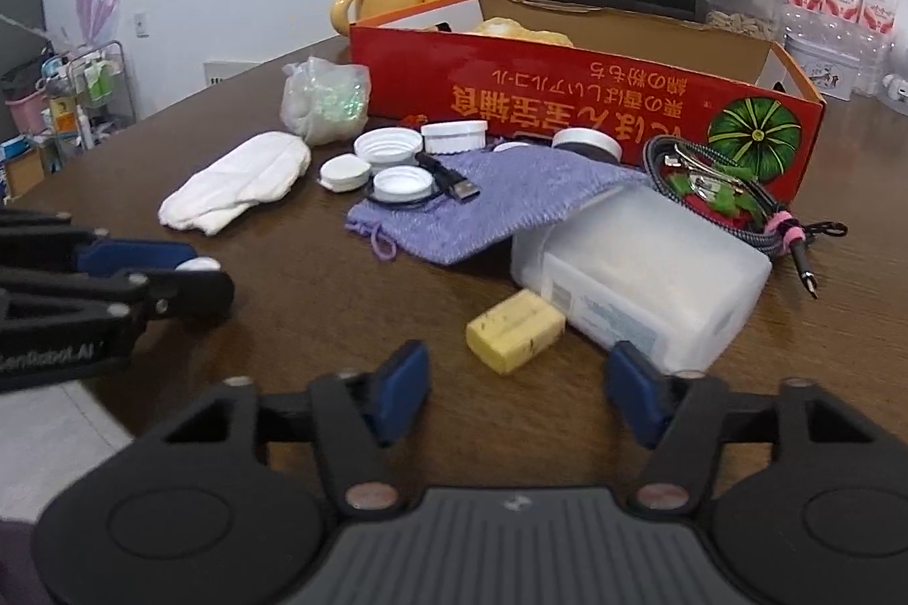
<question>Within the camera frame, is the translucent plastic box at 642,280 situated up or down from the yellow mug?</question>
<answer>Down</answer>
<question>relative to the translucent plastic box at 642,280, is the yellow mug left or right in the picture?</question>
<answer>Left</answer>
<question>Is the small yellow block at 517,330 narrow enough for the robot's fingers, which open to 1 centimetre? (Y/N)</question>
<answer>N</answer>
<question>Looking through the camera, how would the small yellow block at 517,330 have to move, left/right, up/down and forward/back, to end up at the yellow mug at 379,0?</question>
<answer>Left 17.9 centimetres, up 33.6 centimetres, forward 40.0 centimetres</answer>
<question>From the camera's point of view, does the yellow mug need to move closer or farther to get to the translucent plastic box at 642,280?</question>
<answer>Closer</answer>
